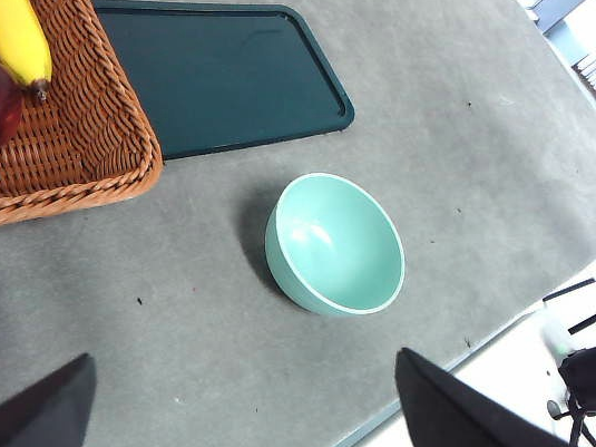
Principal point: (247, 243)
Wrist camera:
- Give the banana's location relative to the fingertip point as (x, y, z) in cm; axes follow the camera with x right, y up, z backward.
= (-16.1, 17.6, -21.8)
